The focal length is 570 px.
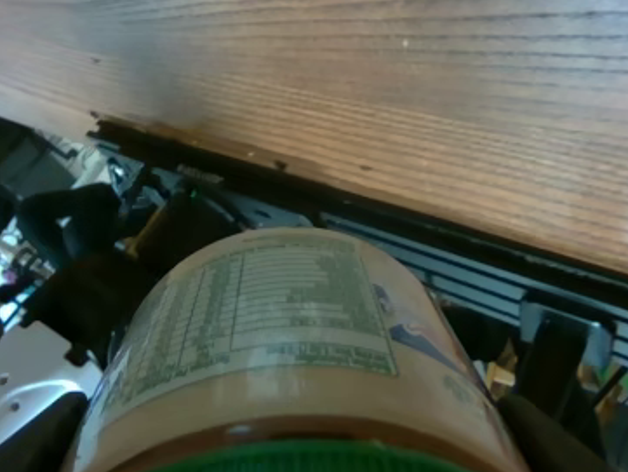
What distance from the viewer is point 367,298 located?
88 millimetres

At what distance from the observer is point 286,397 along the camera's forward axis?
2.63 inches

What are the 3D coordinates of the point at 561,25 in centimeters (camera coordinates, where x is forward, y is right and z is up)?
(18.2, 8.1, 6.9)

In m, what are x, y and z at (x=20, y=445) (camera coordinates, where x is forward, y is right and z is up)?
(0.074, -0.039, -0.027)

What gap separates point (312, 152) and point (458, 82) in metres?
0.125

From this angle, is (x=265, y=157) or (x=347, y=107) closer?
(x=347, y=107)

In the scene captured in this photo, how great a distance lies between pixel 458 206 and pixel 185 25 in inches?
6.92

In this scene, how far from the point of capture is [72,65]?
16.78 inches

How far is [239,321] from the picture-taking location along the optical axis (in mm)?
81

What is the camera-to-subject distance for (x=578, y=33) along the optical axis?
0.181 metres

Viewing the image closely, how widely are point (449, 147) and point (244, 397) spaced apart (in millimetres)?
218

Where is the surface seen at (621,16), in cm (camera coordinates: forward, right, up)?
(16.9, 9.4, 6.7)

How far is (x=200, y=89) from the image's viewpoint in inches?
13.76

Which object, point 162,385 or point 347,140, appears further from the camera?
point 347,140

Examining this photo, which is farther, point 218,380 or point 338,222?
point 338,222

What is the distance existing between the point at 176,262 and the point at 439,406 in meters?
0.327

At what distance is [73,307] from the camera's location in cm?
33.7

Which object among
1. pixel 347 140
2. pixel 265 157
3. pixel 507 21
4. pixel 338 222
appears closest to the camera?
pixel 507 21

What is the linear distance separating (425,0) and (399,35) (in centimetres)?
2.3

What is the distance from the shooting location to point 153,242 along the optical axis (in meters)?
0.381

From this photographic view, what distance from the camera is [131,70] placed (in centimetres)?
37.8

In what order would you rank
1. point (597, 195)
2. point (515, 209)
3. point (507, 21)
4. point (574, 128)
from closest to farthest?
point (507, 21) < point (574, 128) < point (597, 195) < point (515, 209)

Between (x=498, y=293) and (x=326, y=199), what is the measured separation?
0.116 meters
